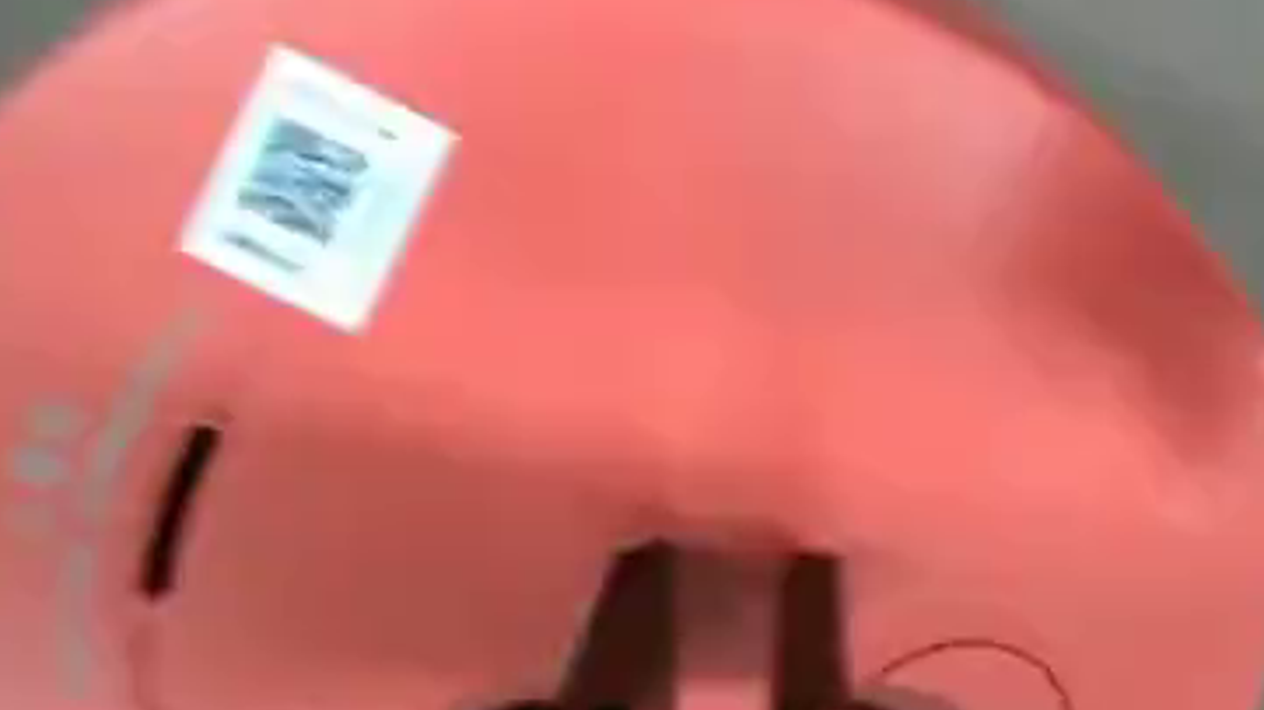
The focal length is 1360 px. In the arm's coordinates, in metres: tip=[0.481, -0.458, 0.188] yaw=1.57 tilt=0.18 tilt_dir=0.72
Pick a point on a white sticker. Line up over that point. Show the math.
White sticker: at (327, 166)
Spot straight below the gripper: (731, 613)
Gap right in the image: about -0.042 m
Gap up in the image: about 0.054 m
Image right, in the arm's axes = (cos(yaw), sin(yaw)) = (cos(1.57), sin(1.57)) = (0.001, 1.000)
Image up, in the arm's axes = (-sin(yaw), cos(yaw)) = (-1.000, 0.001)
Move = gap right * image right + gap up * image up = -0.042 * (0.001, 1.000) + 0.054 * (-1.000, 0.001) = (-0.054, -0.042) m
New position = tip + move = (0.481, -0.458) + (-0.054, -0.042) = (0.427, -0.500) m
Distance to move = sqrt((-0.054)^2 + (-0.042)^2) = 0.068 m
Lined up before moving (within 0.02 m)? 0.068 >= 0.02, so no
